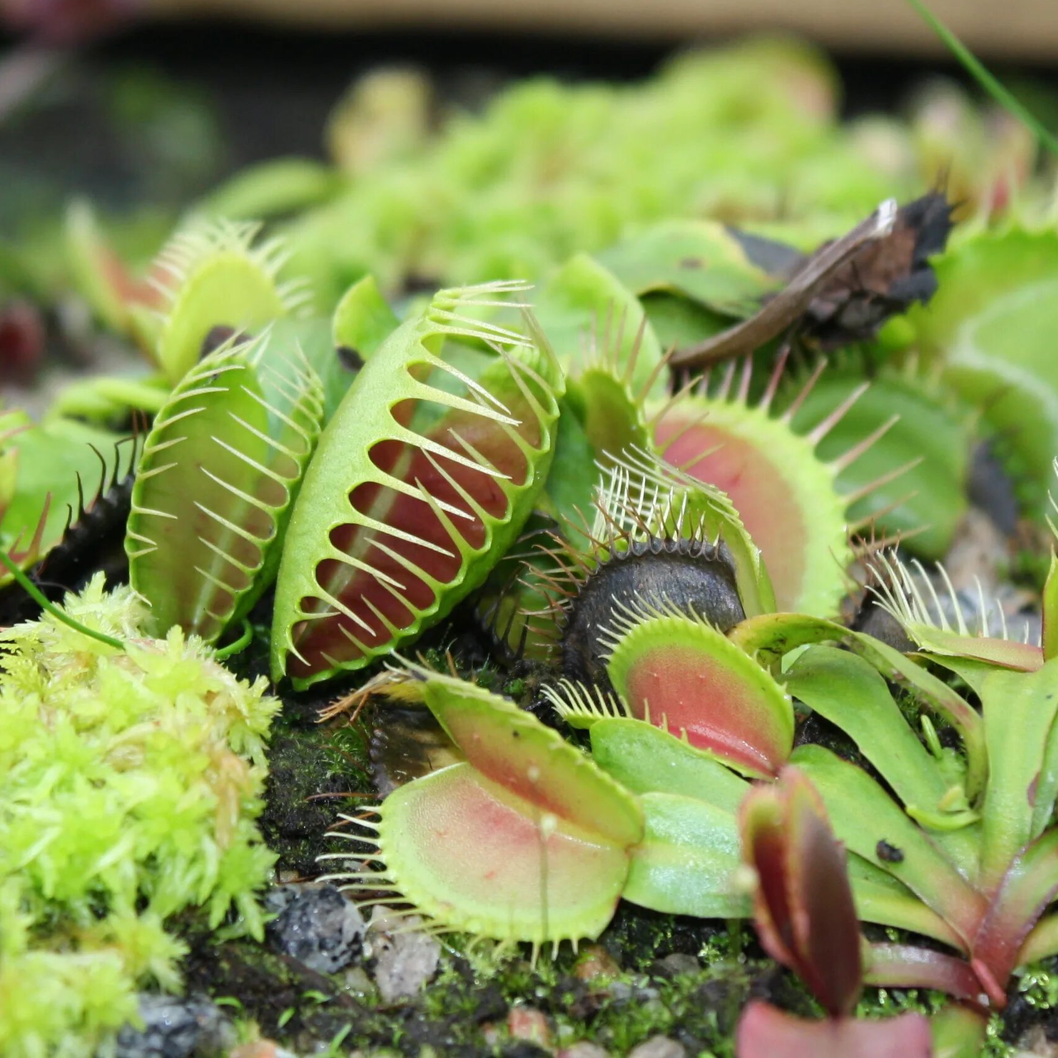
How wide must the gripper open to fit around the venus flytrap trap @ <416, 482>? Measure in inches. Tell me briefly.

Side to side, the width of the venus flytrap trap @ <416, 482> is about 0.6 in.

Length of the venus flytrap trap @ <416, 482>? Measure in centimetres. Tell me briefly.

The longest side of the venus flytrap trap @ <416, 482> is approximately 2.9 cm.

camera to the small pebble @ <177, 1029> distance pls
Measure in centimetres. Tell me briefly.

Seen from the camera, the small pebble @ <177, 1029> lies at a depth of 9.8 cm.

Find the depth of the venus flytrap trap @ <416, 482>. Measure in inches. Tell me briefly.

The venus flytrap trap @ <416, 482> has a depth from the camera of 4.5 in.

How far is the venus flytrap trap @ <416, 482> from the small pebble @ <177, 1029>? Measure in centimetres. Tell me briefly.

The estimated distance from the small pebble @ <177, 1029> to the venus flytrap trap @ <416, 482> is 3.7 cm.

